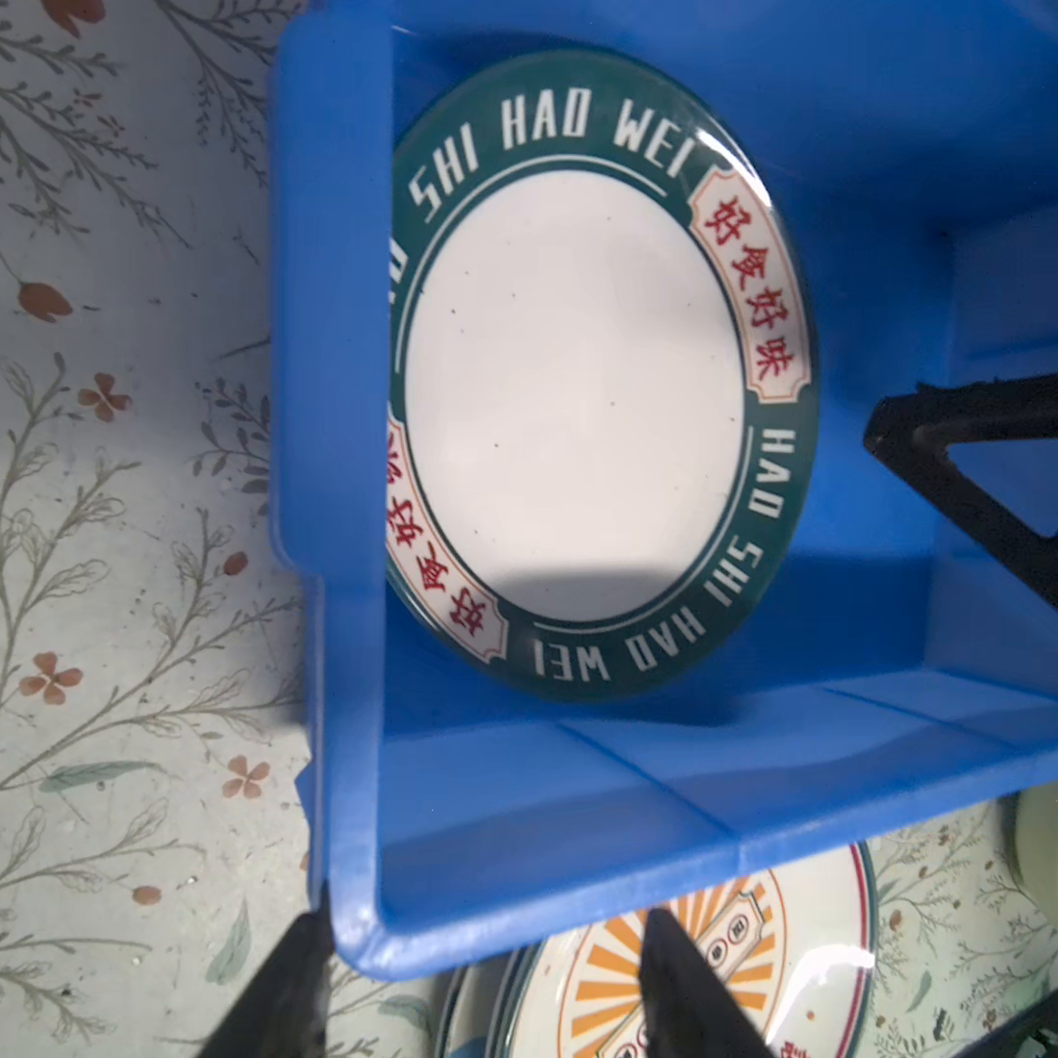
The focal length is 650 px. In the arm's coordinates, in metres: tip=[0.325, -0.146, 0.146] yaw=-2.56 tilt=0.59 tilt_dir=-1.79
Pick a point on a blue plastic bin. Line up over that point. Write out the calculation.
Blue plastic bin: pixel (994, 170)
Going straight down, the gripper lands at: (393, 844)
Offset right in the image ≈ 0.289 m
Offset up in the image ≈ 0.200 m
Image right, in the arm's axes = (cos(yaw), sin(yaw)) = (cos(-2.56), sin(-2.56)) = (-0.836, -0.549)
Image up, in the arm's axes = (-sin(yaw), cos(yaw)) = (0.549, -0.836)
Move = offset right * image right + offset up * image up = 0.289 * (-0.836, -0.549) + 0.200 * (0.549, -0.836) = (-0.132, -0.326) m
New position = tip + move = (0.325, -0.146) + (-0.132, -0.326) = (0.193, -0.472) m
Distance to move = sqrt((-0.132)^2 + (-0.326)^2) = 0.352 m
Lined up before the move (within 0.02 m)? 0.352 >= 0.02, so no
